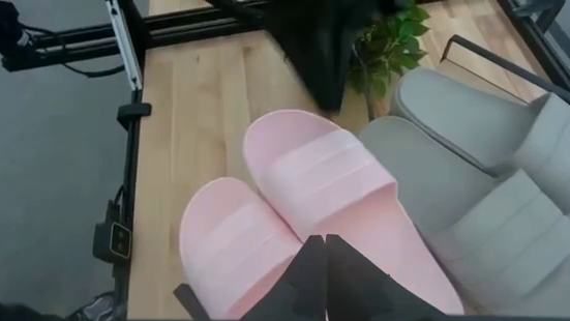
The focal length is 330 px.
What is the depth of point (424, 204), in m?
0.304
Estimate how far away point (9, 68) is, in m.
0.697
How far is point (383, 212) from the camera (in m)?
0.276
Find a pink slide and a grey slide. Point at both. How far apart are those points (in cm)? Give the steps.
Pink slide: at (328, 186), depth ≈ 27.7 cm
Grey slide: at (502, 238), depth ≈ 25.1 cm
Offset in the image plane ≈ 13.6 cm
Depth offset = 27.7 - 25.1 = 2.6 cm
Straight-line distance = sqrt(offset in the image plane^2 + depth offset^2) = sqrt(13.6^2 + 2.6^2) = 13.8 cm
